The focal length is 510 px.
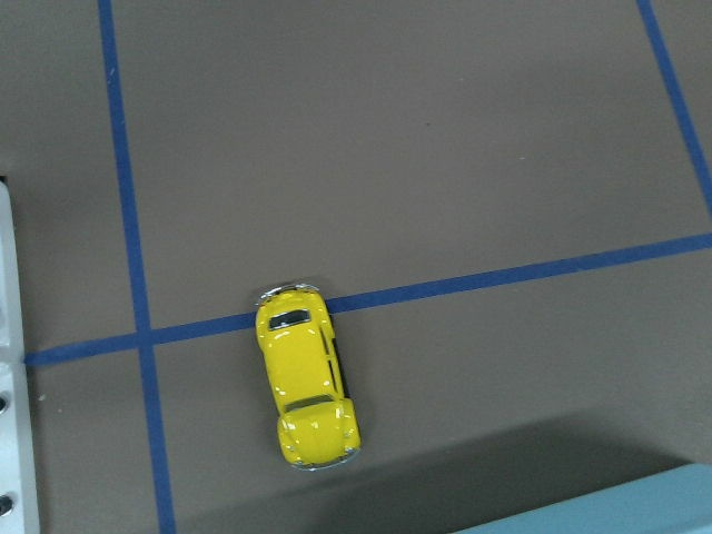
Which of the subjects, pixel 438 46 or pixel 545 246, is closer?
pixel 545 246

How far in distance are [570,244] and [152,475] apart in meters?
0.313

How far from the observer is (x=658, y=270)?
34.2 centimetres

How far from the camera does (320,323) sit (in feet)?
1.045

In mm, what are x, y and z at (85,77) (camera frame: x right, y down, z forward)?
(-201, -139, 380)

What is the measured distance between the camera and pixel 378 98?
370mm

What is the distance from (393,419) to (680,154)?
270 millimetres

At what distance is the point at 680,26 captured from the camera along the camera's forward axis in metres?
0.374

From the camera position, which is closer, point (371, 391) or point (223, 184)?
point (371, 391)

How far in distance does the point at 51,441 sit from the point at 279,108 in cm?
27.1

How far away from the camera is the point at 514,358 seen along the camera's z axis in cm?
33.5

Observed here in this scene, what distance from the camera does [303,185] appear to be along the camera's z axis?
361mm

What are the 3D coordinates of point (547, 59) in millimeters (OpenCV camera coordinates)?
(139, -149, 372)

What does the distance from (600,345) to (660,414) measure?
5.5cm

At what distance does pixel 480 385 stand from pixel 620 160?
0.605 feet

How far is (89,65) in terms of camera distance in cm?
38.2

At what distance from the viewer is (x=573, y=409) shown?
328mm

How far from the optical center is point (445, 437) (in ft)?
1.072

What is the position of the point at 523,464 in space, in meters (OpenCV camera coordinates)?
(0.105, 0.125, 0.323)

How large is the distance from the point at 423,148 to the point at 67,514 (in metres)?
0.335

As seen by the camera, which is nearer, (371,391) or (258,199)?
(371,391)
